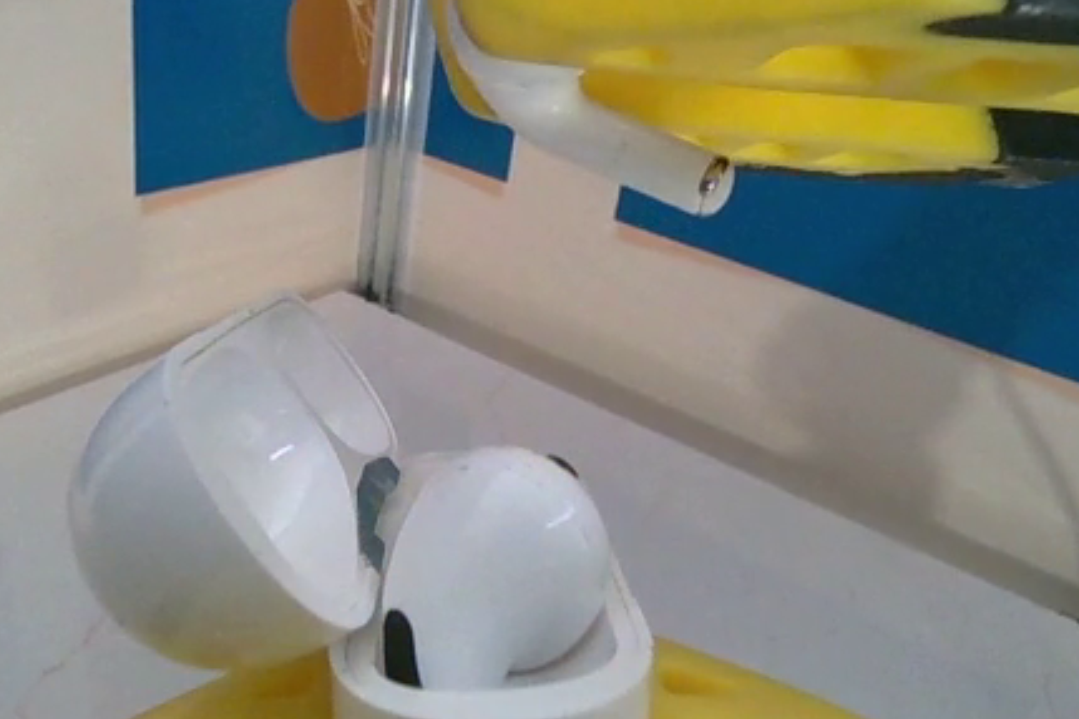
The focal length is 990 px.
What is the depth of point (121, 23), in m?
0.67
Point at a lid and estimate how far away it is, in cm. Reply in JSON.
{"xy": [217, 476], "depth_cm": 5.6}
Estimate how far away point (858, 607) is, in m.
0.61
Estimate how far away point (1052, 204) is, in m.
0.63
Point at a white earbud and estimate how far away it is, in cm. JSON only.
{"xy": [496, 566], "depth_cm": 6.2}
